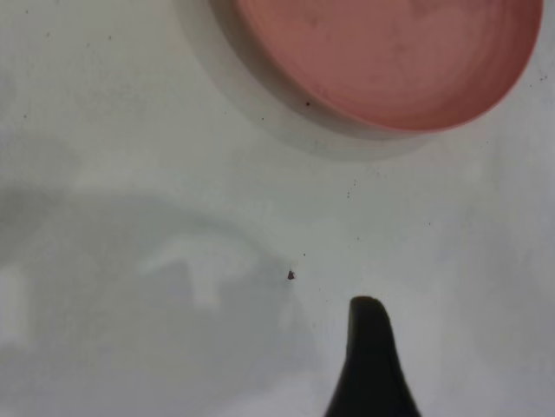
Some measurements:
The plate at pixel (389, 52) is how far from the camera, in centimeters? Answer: approximately 28.9 cm
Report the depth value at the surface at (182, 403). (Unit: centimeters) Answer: approximately 24.7 cm
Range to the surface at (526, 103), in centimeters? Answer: approximately 33.8 cm
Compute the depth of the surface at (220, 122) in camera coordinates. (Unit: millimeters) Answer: approximately 260 mm
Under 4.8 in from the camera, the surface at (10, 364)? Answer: no
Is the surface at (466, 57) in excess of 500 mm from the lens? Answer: no
